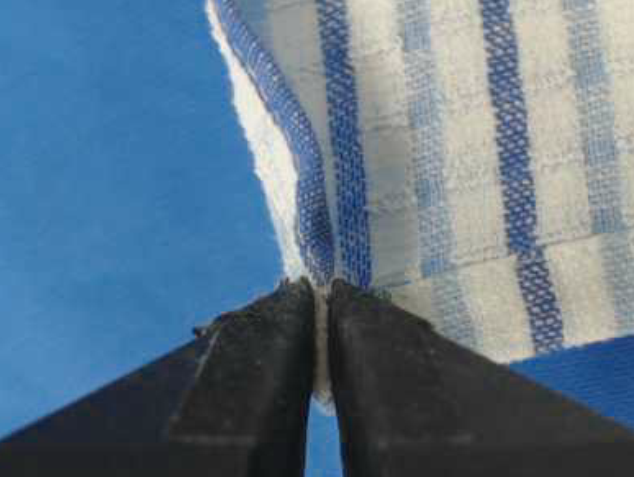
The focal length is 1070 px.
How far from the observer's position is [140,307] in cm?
20.4

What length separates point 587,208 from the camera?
0.19 metres

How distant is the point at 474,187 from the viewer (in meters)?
0.19

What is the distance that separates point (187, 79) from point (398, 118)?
0.04 meters

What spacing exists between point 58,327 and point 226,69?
6.0cm

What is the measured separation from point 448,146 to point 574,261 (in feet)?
0.10

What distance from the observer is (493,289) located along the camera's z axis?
0.19m

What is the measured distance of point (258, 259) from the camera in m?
0.20

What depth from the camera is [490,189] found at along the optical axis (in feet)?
0.61

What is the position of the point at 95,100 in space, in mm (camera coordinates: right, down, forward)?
(-42, -26, 205)

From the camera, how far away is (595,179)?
0.608 feet

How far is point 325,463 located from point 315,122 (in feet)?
0.20

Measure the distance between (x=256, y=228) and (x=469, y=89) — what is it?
0.05 meters

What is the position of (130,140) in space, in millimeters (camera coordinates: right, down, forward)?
(-36, -19, 203)

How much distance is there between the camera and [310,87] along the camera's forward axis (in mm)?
188

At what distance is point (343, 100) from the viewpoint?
188mm

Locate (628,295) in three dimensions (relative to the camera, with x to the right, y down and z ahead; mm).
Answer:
(54, 10, 185)
